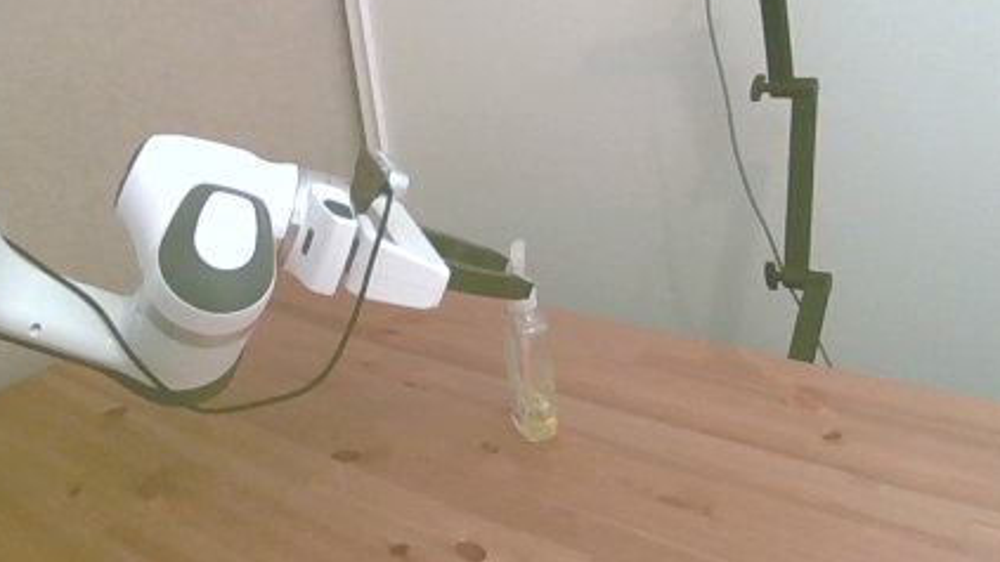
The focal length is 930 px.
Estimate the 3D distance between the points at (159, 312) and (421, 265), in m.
0.206
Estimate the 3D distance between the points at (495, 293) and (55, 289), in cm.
37.7
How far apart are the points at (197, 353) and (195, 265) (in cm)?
5.9
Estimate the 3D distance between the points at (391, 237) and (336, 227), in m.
0.071
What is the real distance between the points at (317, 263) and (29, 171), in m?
0.255
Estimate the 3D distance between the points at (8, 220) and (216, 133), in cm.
16.7
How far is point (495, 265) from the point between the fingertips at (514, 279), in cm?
3.0
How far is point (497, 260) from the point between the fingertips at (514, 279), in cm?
3.0
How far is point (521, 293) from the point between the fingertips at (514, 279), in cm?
3.6
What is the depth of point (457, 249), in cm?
86.2
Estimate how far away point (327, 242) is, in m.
0.719
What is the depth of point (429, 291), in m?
0.724
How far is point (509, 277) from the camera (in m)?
0.807
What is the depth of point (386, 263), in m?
0.716
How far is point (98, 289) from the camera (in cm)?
57.2
